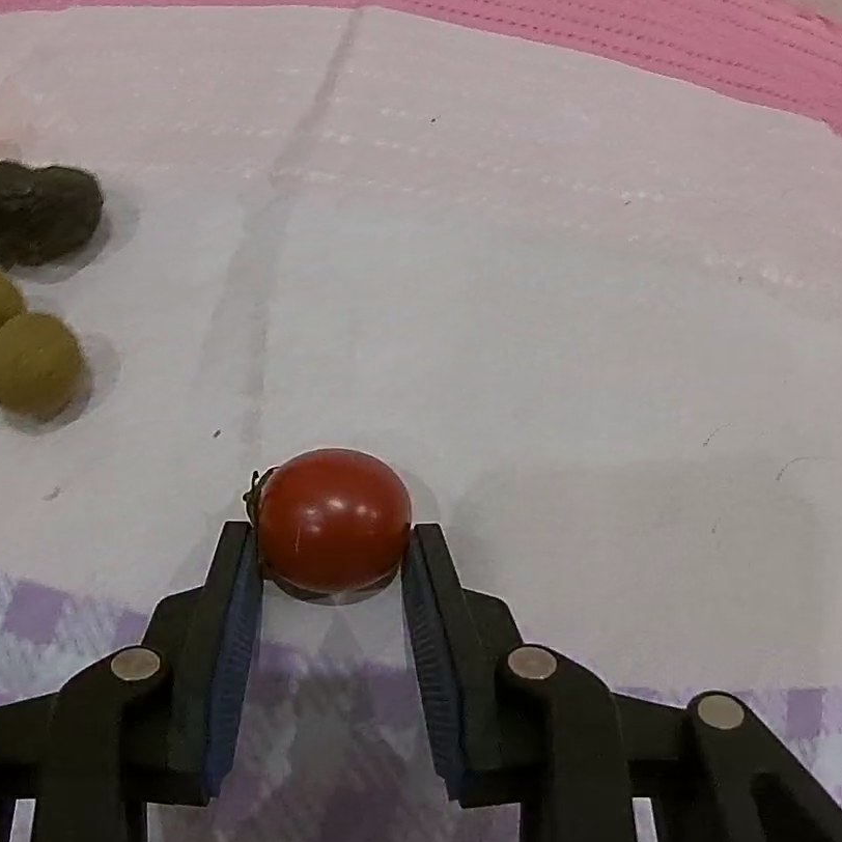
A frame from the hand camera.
Prompt: How far from the camera would you say the red tomato is? [centimeters]
Response: 11.0 centimeters.

Prompt: How wide should I open the fingers to get around the red tomato? [centimeters]
Response: 2.8 centimeters.

